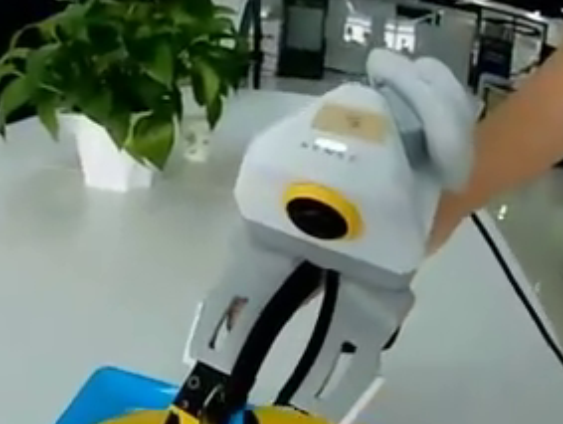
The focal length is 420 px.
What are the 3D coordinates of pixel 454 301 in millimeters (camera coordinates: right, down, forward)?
(198, 98, 440)

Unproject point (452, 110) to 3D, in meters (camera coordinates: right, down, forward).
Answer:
(0.059, -0.034, 0.132)

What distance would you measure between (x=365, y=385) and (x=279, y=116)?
117.2 cm

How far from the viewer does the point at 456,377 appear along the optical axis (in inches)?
13.01

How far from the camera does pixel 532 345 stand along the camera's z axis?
37.3 cm

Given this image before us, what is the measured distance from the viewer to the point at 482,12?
514.5cm

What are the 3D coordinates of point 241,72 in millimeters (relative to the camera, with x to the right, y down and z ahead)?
(-53, -203, 590)

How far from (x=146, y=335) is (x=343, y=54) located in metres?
5.90

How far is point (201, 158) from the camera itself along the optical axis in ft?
2.58

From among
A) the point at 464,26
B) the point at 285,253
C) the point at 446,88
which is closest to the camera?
the point at 446,88

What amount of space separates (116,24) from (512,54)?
6.35 metres

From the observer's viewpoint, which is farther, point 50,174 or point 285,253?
point 50,174

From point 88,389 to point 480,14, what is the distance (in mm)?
6537

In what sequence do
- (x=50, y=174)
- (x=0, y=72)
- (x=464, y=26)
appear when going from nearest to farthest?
(x=0, y=72), (x=50, y=174), (x=464, y=26)

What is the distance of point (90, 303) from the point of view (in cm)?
36.6

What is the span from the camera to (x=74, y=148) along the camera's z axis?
2.653 feet

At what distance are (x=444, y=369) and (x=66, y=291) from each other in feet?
1.21

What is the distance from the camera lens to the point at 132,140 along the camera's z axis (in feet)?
1.71

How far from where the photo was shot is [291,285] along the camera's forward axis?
0.593 feet

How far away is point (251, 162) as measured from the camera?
0.465ft

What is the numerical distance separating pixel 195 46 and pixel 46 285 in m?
0.37

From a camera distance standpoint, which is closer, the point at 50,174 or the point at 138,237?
the point at 138,237

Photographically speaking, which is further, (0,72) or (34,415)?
(0,72)
